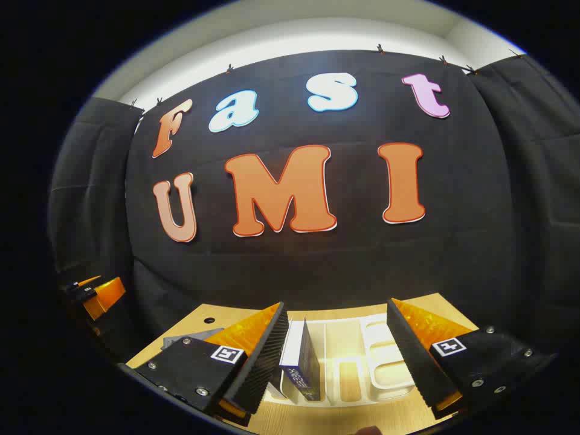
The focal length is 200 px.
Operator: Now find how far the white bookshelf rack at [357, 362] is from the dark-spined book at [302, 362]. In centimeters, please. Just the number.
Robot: 23.5
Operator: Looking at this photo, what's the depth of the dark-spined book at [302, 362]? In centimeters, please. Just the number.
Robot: 23.6
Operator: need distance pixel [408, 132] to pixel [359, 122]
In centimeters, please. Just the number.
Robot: 16.8
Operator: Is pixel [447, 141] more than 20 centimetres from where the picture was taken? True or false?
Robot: True
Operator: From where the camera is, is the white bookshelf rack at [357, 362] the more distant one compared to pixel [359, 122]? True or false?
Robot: False
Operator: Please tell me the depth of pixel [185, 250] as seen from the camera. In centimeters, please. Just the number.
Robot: 73.1
